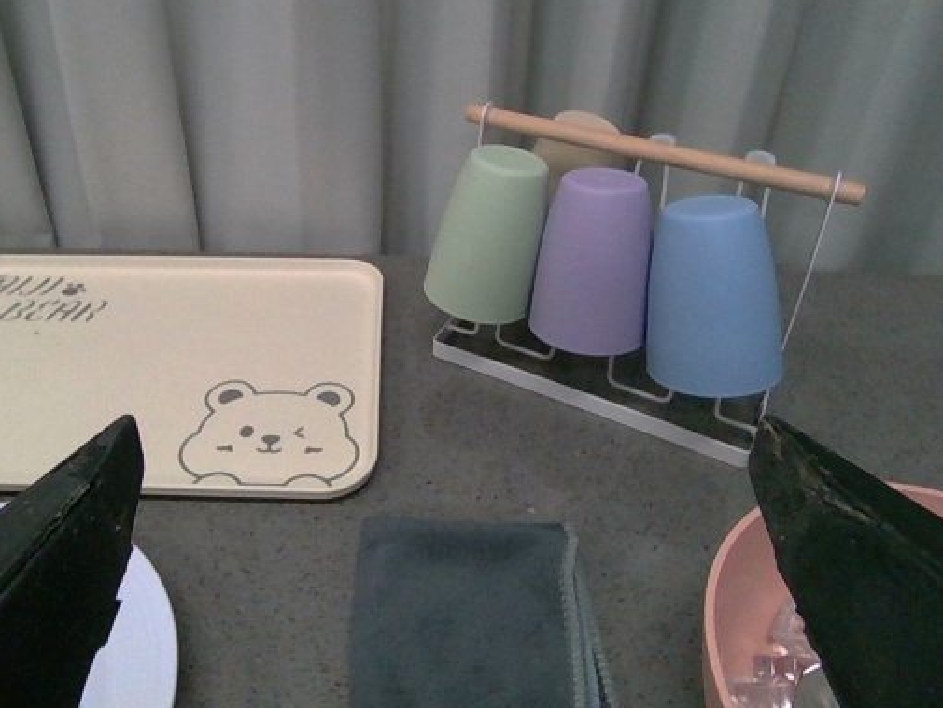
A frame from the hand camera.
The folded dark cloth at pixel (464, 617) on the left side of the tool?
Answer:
no
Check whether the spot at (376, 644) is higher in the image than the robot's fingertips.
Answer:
no
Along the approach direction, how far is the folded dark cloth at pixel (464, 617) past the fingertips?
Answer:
162 mm
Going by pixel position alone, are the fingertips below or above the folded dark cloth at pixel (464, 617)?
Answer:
above
